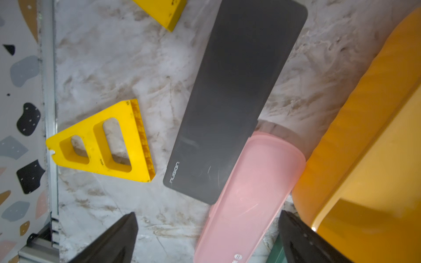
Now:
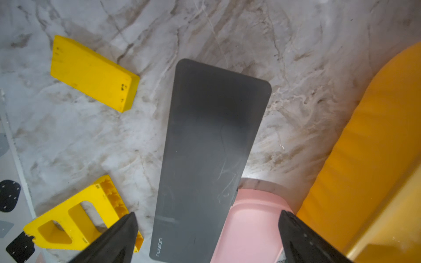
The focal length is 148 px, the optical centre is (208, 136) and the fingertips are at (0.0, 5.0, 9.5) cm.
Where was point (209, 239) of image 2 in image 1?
[223, 166]
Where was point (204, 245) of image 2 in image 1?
[218, 175]
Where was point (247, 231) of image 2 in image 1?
[258, 170]
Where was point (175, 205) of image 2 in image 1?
[198, 127]
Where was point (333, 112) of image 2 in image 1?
[353, 62]
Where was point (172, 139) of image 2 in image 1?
[209, 56]
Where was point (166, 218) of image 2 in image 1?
[187, 140]
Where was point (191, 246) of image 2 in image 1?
[204, 175]
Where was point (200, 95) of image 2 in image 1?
[243, 14]
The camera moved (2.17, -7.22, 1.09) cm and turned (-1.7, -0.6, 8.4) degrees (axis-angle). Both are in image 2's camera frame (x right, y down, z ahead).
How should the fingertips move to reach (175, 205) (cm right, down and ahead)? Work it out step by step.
Match in image 1: (198, 127)
Lens distortion: small
With the camera's turn undone = (198, 127) rotated by (1.7, 0.6, -8.4) degrees = (198, 124)
Parallax in y = 124 - 205 = -81 px
Pixels from centre = 124 - 136 = -12 px
Depth = (focal length * move down - pixels from centre * move ahead) / parallax = (148 * (-7.22) - (-12) * 1.09) / (-81) = (-1068.56 - (-13.08)) / (-81) = -1055.48 / (-81) = 13.0 cm
Right of the camera ≈ -2.9 cm
Down from the camera ≈ 5.7 cm
Offset = (right, down, depth) - fingertips = (-2.9, 5.7, 13.0) - (0.0, 5.0, 9.5) = (-2.9, 0.7, 3.5) cm
Between the fingers? no
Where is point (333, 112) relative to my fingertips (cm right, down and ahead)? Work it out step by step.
Match in image 1: (353, 62)
Lens distortion: small
With the camera's turn undone = (353, 62) rotated by (1.7, 0.6, -8.4) degrees = (346, 34)
Parallax in y = 34 - 112 = -78 px
Pixels from centre = 34 - 136 = -102 px
Depth = (focal length * move down - pixels from centre * move ahead) / parallax = (148 * (-7.22) - (-102) * 1.09) / (-78) = (-1068.56 - (-111.18)) / (-78) = -957.38 / (-78) = 12.3 cm
Right of the camera = (x - centre x) * depth / focal length = (333 - 208) * 12.3 / 148 = 10.4 cm
Down from the camera = (y - centre y) * depth / focal length = (112 - 136) * 12.3 / 148 = -2.0 cm
Offset = (right, down, depth) - fingertips = (10.4, -2.0, 12.3) - (0.0, 5.0, 9.5) = (10.4, -7.0, 2.8) cm
Between the fingers? no
